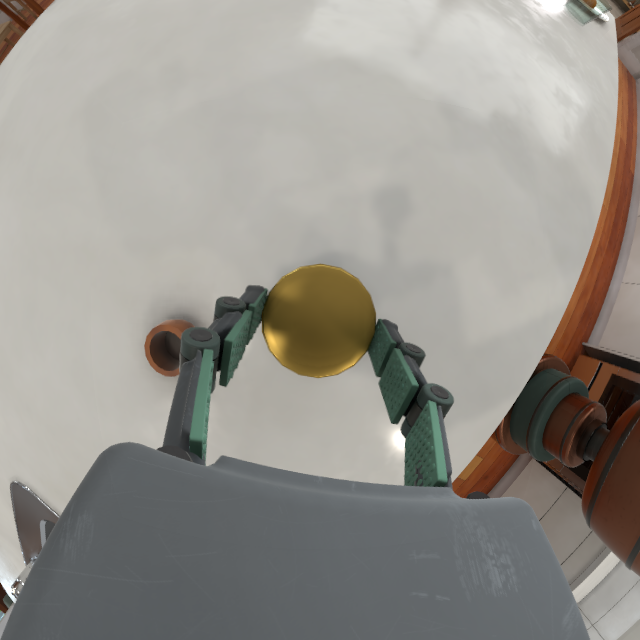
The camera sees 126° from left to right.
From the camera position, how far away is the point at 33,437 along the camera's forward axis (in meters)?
0.24

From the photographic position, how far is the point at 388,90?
0.721 ft

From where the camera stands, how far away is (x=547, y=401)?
64.7cm

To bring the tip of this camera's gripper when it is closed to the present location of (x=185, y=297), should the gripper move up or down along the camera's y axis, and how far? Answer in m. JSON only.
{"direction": "up", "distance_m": 0.027}

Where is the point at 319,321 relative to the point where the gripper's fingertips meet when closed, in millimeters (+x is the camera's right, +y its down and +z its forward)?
(0, -7, 11)

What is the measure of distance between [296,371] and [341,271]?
69 mm

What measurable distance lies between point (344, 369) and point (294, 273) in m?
0.07

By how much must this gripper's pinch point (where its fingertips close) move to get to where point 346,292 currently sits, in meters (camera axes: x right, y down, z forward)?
(0.017, -0.025, 0.010)

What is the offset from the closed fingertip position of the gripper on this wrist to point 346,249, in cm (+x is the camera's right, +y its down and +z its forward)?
(2.3, -6.7, 7.1)

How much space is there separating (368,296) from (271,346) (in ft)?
0.23

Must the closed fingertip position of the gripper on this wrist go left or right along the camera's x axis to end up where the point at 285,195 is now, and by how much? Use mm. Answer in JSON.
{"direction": "left", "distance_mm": 29}

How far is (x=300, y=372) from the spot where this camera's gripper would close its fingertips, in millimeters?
33

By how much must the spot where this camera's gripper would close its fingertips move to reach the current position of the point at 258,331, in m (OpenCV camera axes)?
(-0.052, 0.002, 0.076)

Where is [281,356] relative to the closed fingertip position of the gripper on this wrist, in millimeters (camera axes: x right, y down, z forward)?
(-24, 15, 13)

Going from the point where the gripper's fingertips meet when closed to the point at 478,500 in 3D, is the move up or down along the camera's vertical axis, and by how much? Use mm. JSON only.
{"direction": "down", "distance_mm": 31}

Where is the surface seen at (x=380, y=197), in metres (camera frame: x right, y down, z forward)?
(0.053, -0.107, 0.236)

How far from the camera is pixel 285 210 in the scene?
0.23m

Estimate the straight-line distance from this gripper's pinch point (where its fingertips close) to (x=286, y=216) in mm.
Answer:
117

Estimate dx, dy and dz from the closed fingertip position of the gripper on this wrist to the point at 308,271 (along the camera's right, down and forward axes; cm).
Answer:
(-0.7, -3.7, 0.6)

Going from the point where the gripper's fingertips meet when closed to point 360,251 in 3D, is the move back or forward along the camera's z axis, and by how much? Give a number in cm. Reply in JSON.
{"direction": "forward", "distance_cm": 7.2}
